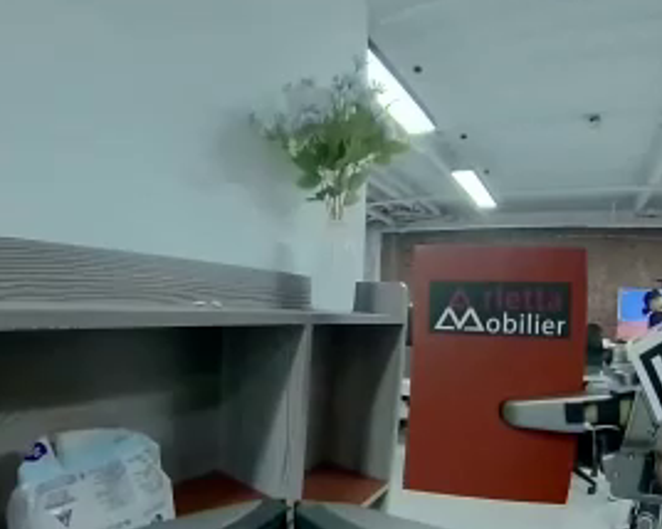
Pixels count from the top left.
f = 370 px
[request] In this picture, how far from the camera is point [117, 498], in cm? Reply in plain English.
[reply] The distance from the camera to point [117, 498] comes out to 23.3 centimetres.
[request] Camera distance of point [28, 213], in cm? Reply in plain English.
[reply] From where the picture was taken, point [28, 213] is about 26.0 centimetres away.
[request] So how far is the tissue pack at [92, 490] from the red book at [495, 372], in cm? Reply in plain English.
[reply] The tissue pack at [92, 490] and the red book at [495, 372] are 37.7 centimetres apart.
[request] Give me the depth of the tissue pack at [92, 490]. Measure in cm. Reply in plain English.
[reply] The depth of the tissue pack at [92, 490] is 22.4 centimetres.
